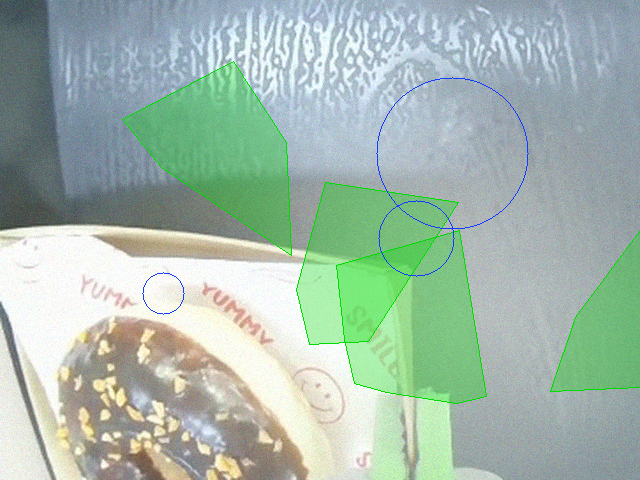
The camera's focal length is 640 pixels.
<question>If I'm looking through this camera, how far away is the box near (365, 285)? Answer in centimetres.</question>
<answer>14.0 centimeters.</answer>
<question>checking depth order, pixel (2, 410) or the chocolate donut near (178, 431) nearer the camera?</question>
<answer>The chocolate donut near (178, 431).</answer>
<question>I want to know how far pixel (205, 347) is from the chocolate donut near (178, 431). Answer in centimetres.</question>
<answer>2.2 centimeters.</answer>
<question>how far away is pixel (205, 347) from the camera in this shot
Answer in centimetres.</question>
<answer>14.4 centimeters.</answer>
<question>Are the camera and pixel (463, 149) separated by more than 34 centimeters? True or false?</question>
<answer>False.</answer>
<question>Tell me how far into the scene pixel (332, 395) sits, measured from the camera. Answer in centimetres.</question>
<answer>15.1 centimeters.</answer>
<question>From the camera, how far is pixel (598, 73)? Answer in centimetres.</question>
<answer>15.5 centimeters.</answer>
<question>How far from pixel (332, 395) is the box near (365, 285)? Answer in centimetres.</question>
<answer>3.0 centimeters.</answer>
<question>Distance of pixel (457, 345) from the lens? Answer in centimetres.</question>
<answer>19.0 centimeters.</answer>
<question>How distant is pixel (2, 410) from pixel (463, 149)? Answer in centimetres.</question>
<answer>21.1 centimeters.</answer>
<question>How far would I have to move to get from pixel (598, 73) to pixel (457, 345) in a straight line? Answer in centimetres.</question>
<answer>9.0 centimeters.</answer>
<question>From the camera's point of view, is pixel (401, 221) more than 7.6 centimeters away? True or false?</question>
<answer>True.</answer>
